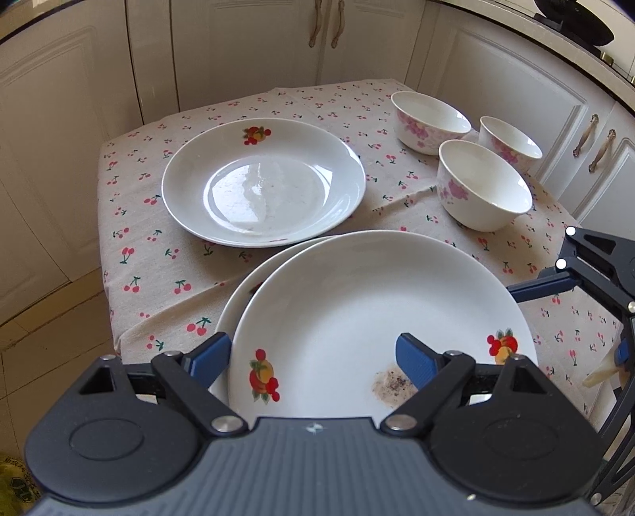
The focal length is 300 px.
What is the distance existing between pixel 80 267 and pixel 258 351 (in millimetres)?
818

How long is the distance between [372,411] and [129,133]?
0.427 meters

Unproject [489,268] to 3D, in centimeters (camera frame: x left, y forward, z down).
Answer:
(-16.7, 24.8, 0.1)

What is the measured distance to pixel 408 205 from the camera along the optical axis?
28.1 cm

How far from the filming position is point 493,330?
164 mm

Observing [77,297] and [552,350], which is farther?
[77,297]

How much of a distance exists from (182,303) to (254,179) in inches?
5.69

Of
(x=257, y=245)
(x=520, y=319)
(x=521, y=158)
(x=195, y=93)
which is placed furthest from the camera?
(x=195, y=93)

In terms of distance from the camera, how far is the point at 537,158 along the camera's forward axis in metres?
0.301

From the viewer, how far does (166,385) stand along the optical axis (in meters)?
0.078

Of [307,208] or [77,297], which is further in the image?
[77,297]

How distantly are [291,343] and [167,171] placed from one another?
191mm

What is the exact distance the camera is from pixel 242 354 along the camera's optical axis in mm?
135

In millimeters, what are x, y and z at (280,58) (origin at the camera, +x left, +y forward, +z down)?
(83, 586, -505)

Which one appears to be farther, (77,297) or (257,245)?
(77,297)

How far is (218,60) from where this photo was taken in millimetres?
507

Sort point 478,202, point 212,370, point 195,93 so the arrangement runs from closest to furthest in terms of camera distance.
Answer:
point 212,370 → point 478,202 → point 195,93

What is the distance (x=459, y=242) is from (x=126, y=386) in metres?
0.282

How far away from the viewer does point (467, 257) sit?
0.572 feet

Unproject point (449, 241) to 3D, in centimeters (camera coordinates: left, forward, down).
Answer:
(-12.8, 26.0, -2.4)

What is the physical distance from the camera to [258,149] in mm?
302

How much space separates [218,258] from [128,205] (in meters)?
0.126

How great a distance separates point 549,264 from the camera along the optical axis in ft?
0.868
